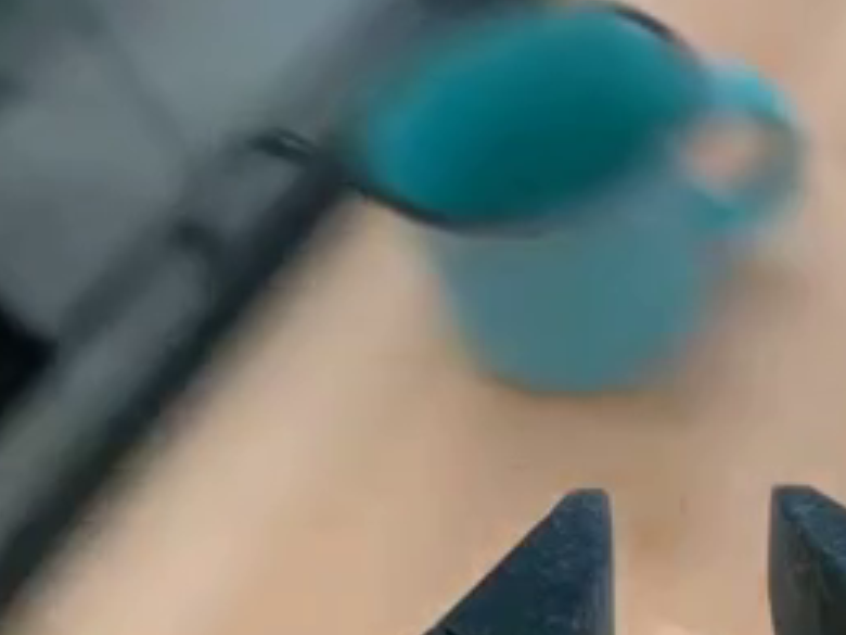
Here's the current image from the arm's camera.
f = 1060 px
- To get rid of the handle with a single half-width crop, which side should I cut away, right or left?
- right
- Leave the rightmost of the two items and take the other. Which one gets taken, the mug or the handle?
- the mug
